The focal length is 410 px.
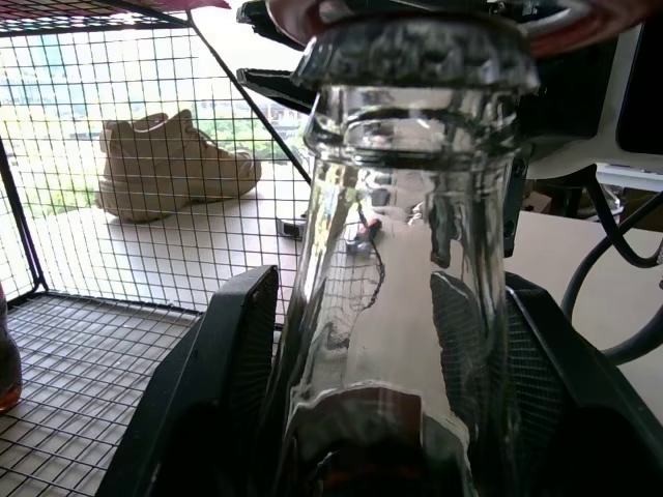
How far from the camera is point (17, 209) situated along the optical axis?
0.317 metres

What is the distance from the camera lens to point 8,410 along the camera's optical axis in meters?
0.221

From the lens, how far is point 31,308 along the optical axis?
0.323m

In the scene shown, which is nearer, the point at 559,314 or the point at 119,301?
the point at 559,314

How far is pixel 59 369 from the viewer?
0.256 meters

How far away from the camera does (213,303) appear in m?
0.075

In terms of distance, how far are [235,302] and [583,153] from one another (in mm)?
116

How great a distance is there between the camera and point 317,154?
7.3 centimetres

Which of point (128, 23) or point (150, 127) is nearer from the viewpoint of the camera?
point (128, 23)

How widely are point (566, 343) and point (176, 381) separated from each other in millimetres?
62

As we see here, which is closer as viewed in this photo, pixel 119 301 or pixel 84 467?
pixel 84 467

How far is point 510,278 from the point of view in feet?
0.271

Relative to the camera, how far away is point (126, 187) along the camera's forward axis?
486 millimetres

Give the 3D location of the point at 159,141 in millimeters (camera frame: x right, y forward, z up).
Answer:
(-211, 495, 134)

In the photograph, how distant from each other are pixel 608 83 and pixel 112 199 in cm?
51.3

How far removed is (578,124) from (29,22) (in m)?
0.292

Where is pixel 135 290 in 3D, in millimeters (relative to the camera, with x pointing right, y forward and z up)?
(-169, 349, -34)
